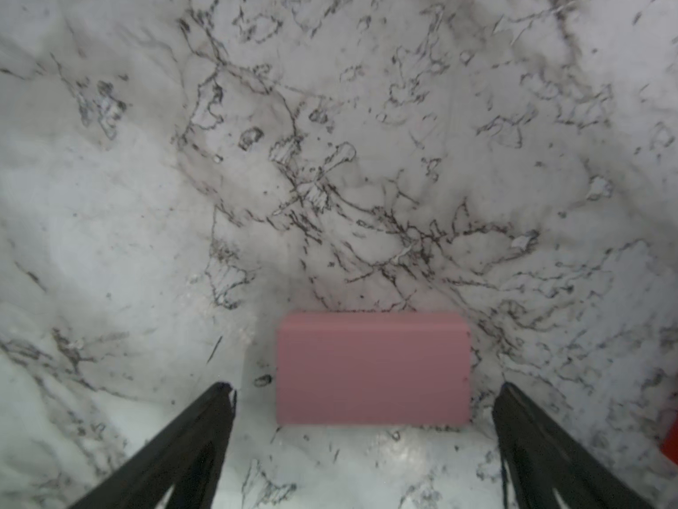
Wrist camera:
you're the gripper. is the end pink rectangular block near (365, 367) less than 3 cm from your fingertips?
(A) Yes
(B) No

A

